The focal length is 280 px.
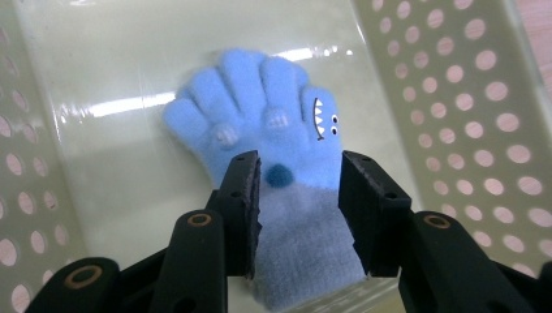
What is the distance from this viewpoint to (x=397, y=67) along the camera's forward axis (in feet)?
0.573

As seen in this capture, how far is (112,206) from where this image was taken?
0.145m

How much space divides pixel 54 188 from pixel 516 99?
21.0 cm

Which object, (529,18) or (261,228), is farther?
(529,18)

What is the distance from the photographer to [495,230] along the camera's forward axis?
147 mm

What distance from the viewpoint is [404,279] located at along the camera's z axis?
0.237ft

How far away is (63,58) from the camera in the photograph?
0.146 metres

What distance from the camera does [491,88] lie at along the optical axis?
130 mm

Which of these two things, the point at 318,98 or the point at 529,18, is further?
the point at 529,18

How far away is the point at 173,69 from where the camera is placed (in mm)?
160

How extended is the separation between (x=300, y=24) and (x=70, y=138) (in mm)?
149

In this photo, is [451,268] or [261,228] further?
[261,228]

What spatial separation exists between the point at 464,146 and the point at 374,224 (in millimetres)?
106

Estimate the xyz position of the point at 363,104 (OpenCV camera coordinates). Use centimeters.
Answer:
(5.9, -3.5, 18.9)

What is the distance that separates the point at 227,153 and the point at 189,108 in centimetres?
3.2

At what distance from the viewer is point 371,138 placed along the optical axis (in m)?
0.188

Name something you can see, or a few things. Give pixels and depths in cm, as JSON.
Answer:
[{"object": "blue shark-face glove", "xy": [267, 131], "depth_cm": 14.7}]

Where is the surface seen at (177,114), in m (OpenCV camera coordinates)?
(-0.051, -0.022, 0.146)
